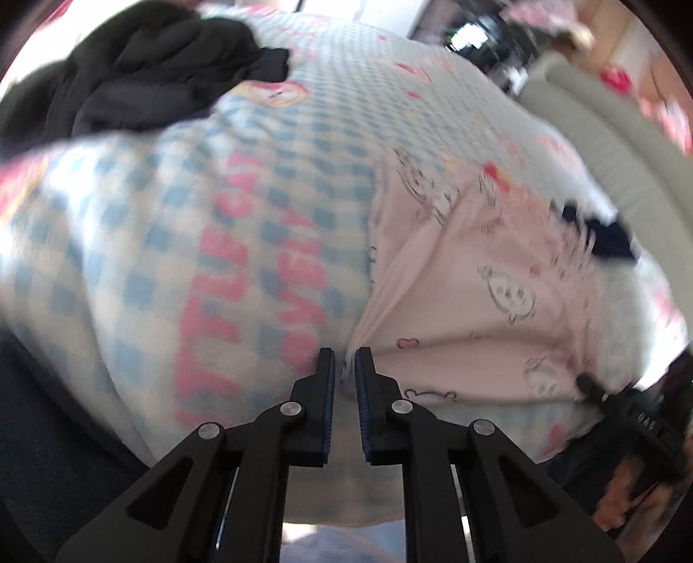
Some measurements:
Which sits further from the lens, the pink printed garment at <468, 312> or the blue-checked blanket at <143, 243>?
pink printed garment
